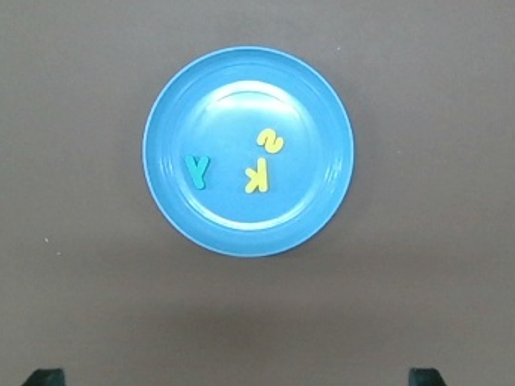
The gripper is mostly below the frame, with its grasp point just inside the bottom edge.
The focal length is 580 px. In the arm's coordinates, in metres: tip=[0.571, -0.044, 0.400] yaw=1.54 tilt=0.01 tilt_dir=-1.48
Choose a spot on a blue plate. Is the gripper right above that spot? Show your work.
Blue plate: pixel (249, 141)
Where the gripper would land: (268, 189)
Offset right in the image ≈ -0.018 m
Offset up in the image ≈ 0.046 m
Image right, in the arm's axes = (cos(yaw), sin(yaw)) = (cos(1.54), sin(1.54)) = (0.031, 1.000)
Image up, in the arm's axes = (-sin(yaw), cos(yaw)) = (-1.000, 0.031)
Move = offset right * image right + offset up * image up = -0.018 * (0.031, 1.000) + 0.046 * (-1.000, 0.031) = (-0.047, -0.017) m
New position = tip + move = (0.571, -0.044) + (-0.047, -0.017) = (0.524, -0.061) m
Length of the move = sqrt((-0.047)^2 + (-0.017)^2) = 0.050 m
Lined up (within 0.02 m)? 0.050 >= 0.02, so no
